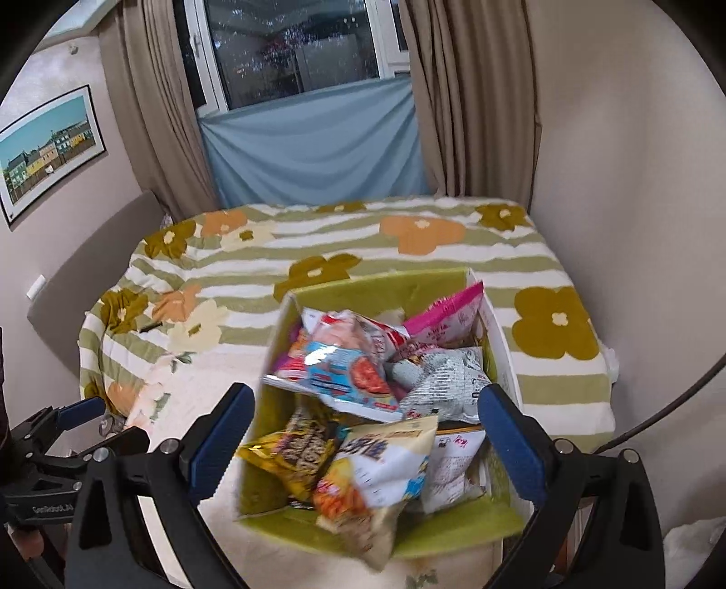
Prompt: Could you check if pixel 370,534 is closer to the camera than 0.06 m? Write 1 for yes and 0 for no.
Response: 0

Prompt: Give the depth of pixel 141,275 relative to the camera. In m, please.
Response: 0.953 m.

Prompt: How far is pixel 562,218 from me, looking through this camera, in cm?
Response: 87.5 cm.

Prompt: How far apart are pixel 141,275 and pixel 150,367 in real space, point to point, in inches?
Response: 19.5 in.

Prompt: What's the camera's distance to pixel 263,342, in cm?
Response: 73.8 cm.

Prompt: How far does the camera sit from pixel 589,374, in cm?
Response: 48.3 cm.

